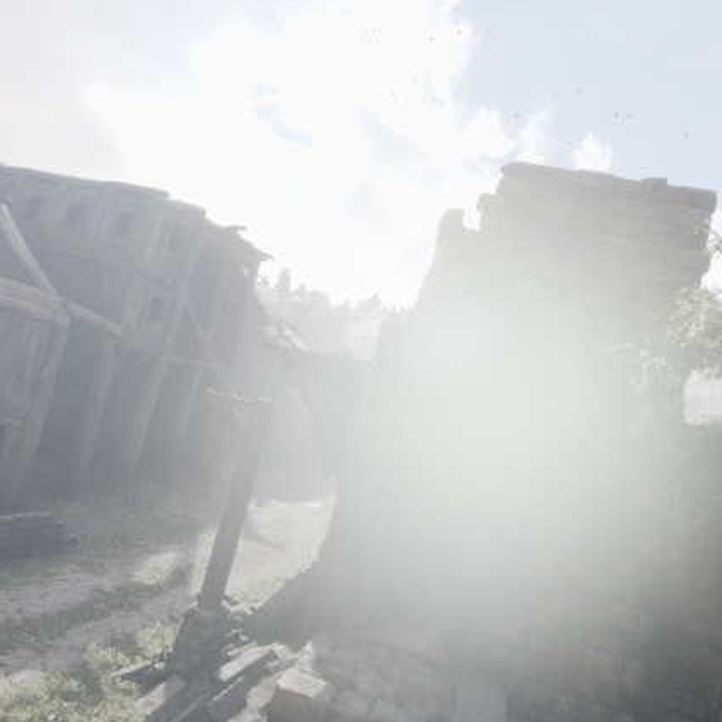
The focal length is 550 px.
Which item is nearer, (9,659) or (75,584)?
(9,659)

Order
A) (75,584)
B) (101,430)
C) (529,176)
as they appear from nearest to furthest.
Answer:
(529,176)
(75,584)
(101,430)

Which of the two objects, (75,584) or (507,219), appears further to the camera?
(75,584)

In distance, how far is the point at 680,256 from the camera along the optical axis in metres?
9.80

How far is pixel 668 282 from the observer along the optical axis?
9826mm

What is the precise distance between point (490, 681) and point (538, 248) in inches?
314

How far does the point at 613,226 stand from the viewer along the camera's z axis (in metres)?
10.2

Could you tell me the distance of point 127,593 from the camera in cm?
1298

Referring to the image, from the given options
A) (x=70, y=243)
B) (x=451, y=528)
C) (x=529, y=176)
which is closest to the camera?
(x=529, y=176)

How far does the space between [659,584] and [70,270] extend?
20685mm

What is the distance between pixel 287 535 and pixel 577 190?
15.3m

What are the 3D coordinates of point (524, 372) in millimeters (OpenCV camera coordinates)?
(3243, 201, 10511)

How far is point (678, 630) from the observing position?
34.6 feet

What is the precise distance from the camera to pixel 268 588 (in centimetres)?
1542

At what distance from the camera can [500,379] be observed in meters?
10.6

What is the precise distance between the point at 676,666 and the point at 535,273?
7861mm

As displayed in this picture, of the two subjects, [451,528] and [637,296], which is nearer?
[637,296]

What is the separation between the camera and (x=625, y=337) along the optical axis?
10049 mm

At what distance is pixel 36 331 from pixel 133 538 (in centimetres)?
638

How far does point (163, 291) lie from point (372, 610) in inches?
579

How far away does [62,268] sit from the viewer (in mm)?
21040

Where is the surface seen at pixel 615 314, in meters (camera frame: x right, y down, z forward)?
(4.97, -0.91, 10.12)

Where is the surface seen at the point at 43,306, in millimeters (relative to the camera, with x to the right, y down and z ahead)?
(-8899, -1690, 16583)
